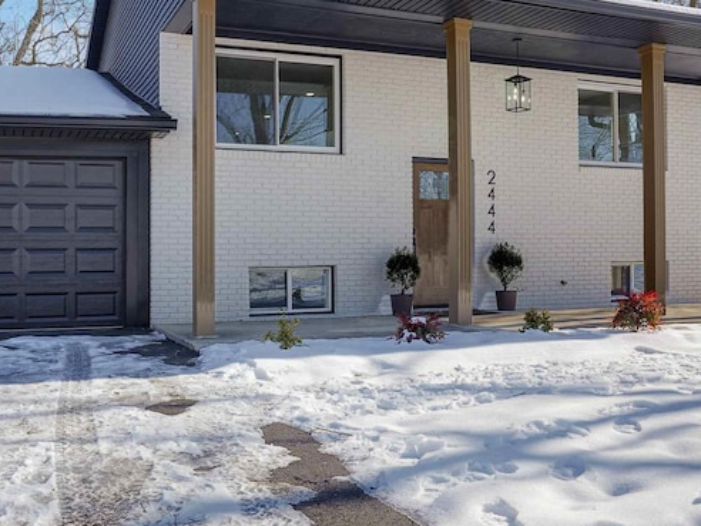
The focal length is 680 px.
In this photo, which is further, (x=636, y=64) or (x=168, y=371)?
(x=636, y=64)

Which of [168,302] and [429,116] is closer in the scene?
[168,302]

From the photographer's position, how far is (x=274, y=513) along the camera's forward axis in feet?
8.68

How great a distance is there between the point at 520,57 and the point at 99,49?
21.8ft

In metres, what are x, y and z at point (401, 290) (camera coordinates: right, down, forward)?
(0.60, 0.35, 9.13)

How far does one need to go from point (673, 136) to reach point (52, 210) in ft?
31.0

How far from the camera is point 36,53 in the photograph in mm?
17809

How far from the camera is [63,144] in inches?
291

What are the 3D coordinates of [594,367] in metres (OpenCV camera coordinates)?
(1.88, 0.82, 5.78)

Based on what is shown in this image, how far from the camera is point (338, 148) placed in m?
8.97

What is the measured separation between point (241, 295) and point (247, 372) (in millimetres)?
3243

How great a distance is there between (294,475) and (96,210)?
5496mm

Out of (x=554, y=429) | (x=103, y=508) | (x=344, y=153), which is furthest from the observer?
(x=344, y=153)

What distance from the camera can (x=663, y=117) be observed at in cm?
903

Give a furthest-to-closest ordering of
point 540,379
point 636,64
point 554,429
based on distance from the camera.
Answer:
point 636,64 > point 540,379 > point 554,429

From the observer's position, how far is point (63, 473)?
2.92 metres

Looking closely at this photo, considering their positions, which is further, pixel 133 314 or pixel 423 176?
pixel 423 176

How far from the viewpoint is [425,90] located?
31.3ft

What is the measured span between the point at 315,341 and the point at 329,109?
152 inches

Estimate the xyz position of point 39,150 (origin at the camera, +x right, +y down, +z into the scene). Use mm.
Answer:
(-3561, -1287, 7296)

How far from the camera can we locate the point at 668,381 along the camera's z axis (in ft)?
16.8

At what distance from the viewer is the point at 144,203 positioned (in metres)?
7.74

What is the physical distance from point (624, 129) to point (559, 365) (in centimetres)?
678
